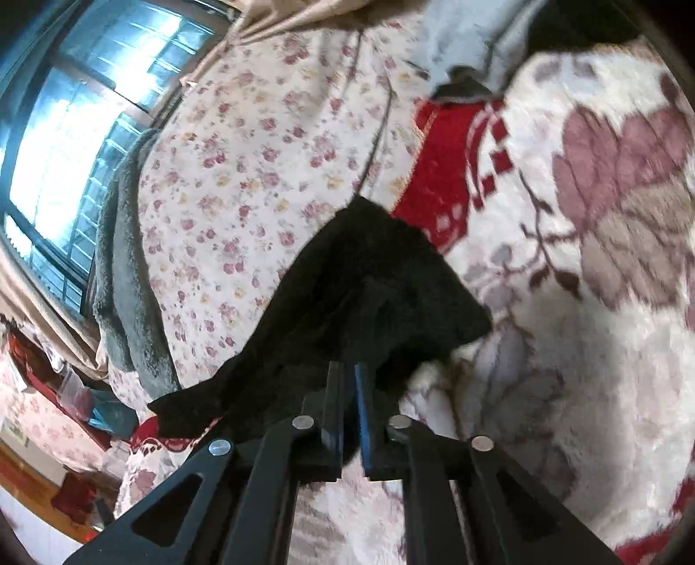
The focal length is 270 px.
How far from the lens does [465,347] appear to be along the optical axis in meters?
0.176

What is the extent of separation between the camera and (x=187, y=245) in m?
0.483

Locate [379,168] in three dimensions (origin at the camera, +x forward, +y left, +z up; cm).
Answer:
(36.4, -5.4, 19.5)

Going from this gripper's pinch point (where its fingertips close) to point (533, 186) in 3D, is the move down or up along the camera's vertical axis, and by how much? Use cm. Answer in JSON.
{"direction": "up", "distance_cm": 13.0}

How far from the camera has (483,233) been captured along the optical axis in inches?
9.40

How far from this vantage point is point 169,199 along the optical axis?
1.492ft

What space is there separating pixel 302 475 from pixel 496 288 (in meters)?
0.189

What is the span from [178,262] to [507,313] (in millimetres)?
590

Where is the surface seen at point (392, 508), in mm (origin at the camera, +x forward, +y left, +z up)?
(131, -32, -136)

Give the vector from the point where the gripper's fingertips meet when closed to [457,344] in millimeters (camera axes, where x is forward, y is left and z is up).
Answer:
(48, -81, 4)

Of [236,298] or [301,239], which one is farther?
[236,298]

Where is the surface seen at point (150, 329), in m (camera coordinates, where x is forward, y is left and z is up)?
(0.551, 0.493, -0.078)

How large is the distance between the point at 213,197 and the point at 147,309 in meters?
0.335

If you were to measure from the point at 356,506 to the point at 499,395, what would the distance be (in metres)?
0.124

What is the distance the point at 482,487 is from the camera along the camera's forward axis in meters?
0.047

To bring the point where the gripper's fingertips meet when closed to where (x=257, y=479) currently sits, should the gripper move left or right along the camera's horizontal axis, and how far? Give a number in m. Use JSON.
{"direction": "left", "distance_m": 0.022}

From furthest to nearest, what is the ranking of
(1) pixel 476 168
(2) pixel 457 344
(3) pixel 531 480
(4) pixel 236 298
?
(4) pixel 236 298 → (1) pixel 476 168 → (2) pixel 457 344 → (3) pixel 531 480

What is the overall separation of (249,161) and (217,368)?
0.434 metres

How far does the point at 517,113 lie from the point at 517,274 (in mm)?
146

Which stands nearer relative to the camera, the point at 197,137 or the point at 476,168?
the point at 476,168

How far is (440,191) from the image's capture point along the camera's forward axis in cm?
29.7

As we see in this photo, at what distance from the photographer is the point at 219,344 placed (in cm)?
51.4

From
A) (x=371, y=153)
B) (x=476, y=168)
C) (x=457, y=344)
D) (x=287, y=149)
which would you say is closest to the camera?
(x=457, y=344)

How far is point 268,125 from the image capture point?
396mm

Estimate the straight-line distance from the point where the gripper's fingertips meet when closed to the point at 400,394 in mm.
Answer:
88

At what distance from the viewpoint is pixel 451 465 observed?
0.063 metres
